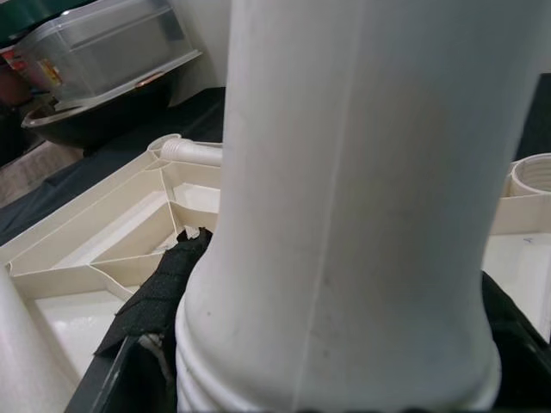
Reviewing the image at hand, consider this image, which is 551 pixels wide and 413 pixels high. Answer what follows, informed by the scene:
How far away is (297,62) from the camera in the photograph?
47mm

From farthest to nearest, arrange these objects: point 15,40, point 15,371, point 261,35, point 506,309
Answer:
point 15,40, point 15,371, point 506,309, point 261,35

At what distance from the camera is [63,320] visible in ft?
1.026

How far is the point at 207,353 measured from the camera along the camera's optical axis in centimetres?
6.0

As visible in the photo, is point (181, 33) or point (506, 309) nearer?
point (506, 309)

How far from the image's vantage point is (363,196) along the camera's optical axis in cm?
5.0

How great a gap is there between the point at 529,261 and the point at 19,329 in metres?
0.354

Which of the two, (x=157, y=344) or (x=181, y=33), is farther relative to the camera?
(x=181, y=33)

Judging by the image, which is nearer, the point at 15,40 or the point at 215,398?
the point at 215,398

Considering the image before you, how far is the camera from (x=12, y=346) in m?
0.235

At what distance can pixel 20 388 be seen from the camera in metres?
0.201

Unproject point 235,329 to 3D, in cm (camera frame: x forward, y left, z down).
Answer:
(6.0, 0.7, 2.1)

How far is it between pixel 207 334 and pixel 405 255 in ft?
0.119

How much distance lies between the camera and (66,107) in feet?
2.545

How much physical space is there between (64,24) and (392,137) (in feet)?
2.536

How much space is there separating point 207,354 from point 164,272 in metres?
0.025

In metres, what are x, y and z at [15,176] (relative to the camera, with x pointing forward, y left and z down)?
(0.906, 0.689, -0.076)

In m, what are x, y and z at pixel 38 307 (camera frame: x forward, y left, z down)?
(0.333, 0.231, 0.098)

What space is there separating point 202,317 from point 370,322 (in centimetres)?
2.9

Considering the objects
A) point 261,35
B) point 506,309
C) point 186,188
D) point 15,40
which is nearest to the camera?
point 261,35

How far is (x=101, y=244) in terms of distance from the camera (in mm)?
394

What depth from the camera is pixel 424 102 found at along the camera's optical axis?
1.77 inches
